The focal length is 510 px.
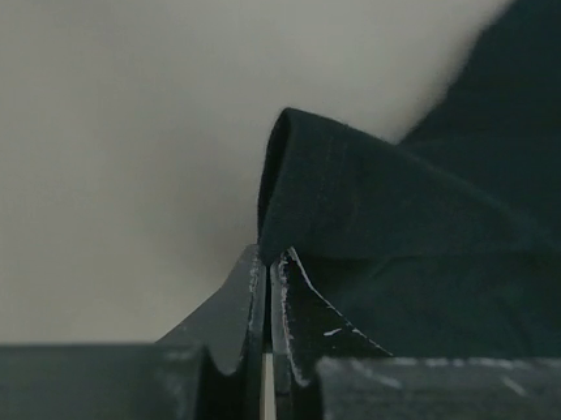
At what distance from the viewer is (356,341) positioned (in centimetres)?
8.3

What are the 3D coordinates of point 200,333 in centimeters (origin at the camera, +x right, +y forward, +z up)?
(-1.3, 8.5, -2.0)

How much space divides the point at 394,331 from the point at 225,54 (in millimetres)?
266

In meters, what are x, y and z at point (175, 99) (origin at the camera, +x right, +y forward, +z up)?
(-0.091, 0.438, 0.096)

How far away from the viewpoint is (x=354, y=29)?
41.7 centimetres

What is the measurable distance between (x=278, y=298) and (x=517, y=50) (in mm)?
365

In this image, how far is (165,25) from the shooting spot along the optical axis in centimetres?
44.2

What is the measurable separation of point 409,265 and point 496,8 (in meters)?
0.215

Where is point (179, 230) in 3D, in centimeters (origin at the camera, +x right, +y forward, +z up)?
(-8.6, 43.2, -1.7)

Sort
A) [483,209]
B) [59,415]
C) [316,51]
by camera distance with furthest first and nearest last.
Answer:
[316,51] > [483,209] > [59,415]

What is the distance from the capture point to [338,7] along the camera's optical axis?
41.9 cm

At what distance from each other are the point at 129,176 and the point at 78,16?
0.159 metres

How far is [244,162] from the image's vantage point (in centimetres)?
42.6

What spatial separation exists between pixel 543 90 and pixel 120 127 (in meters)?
0.347

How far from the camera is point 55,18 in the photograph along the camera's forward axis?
0.458m

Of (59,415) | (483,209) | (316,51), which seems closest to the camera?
(59,415)

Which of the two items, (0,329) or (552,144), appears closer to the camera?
(552,144)

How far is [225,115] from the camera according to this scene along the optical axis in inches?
16.94

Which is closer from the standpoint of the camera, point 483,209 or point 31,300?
point 483,209

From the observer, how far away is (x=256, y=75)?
428 mm

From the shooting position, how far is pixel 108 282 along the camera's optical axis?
1.443ft

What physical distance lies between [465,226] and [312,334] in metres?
0.308

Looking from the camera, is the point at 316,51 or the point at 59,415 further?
the point at 316,51
